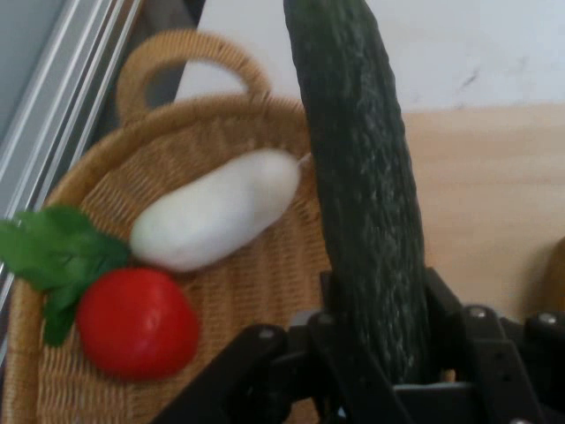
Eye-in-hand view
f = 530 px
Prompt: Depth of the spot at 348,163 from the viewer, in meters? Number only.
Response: 0.147

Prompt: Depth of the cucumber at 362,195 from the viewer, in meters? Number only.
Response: 0.147

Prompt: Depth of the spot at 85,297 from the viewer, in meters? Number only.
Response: 0.359

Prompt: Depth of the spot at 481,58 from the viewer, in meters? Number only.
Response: 0.440

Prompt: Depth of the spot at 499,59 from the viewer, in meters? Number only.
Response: 0.437

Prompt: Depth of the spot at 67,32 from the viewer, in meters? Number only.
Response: 0.518

